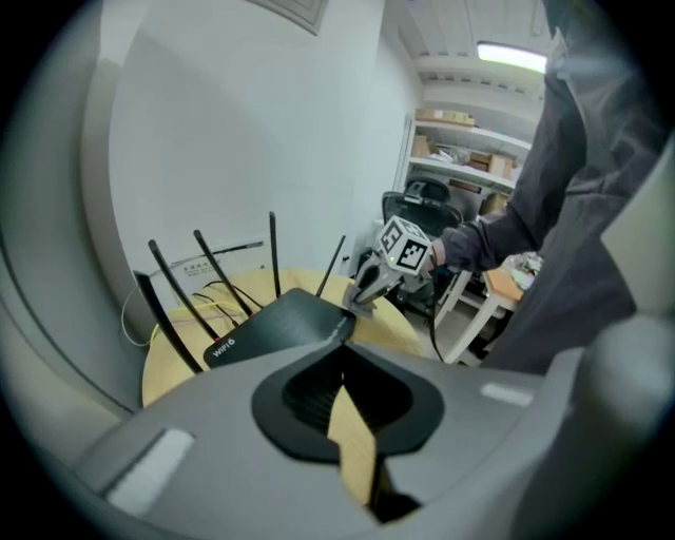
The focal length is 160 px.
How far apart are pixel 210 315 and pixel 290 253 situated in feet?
1.273

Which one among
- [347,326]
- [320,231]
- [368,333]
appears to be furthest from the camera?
[320,231]

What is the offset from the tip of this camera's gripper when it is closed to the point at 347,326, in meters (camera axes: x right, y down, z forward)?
(0.011, 0.062, 0.186)

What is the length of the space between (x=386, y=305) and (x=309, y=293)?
0.221 meters

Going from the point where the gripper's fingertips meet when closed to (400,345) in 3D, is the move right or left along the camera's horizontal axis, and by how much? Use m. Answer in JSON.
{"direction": "right", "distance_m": 0.130}

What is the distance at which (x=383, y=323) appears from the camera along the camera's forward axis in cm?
37.3

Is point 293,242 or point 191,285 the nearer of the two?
point 191,285

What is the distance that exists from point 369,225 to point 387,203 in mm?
554

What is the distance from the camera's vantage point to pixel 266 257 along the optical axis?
20.35 inches

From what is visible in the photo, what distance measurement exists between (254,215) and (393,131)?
1500 millimetres

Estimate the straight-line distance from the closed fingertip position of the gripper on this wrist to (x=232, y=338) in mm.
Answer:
230

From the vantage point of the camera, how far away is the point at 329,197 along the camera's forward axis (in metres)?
0.675

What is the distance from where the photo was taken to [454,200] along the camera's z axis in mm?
1129

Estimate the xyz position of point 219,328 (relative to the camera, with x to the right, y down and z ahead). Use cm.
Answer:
(-24.8, 13.0, 27.8)

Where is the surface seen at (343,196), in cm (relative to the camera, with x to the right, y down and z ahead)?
(2.7, -34.5, 74.3)

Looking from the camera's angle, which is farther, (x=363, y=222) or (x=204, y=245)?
(x=363, y=222)

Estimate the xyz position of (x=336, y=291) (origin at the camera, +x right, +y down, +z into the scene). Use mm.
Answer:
(-2, 73, 463)

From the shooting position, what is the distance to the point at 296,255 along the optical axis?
2.189 ft

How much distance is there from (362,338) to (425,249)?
0.734 feet

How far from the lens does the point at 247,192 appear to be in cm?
40.1

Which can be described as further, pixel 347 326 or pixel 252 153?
pixel 252 153

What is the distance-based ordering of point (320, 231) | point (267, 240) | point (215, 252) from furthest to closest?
1. point (320, 231)
2. point (267, 240)
3. point (215, 252)

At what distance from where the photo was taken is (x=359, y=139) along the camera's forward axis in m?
0.647

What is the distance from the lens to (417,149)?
4.363ft

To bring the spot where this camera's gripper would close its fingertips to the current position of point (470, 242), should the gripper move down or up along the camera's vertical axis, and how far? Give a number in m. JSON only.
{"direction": "up", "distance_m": 0.104}

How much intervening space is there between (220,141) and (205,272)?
0.354 m

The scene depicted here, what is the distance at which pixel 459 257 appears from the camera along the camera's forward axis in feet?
0.941
